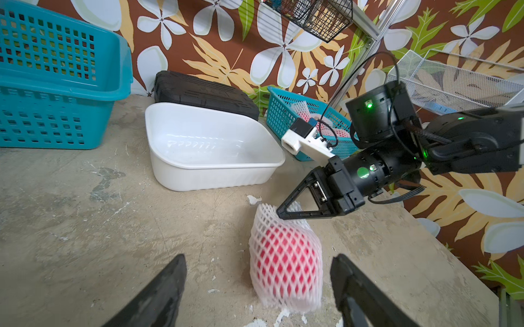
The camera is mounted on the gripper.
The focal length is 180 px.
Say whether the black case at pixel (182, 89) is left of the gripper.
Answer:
Yes.
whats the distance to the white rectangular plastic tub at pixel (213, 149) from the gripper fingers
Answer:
About 32.8 cm.
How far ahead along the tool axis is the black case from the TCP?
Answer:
About 35.5 cm.
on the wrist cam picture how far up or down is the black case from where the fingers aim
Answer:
4.0 cm up.
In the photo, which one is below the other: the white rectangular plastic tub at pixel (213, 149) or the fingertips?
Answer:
The fingertips.
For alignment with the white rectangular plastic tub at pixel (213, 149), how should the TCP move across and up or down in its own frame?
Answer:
10.1 cm left, 6.9 cm down.
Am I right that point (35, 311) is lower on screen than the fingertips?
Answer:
Yes.
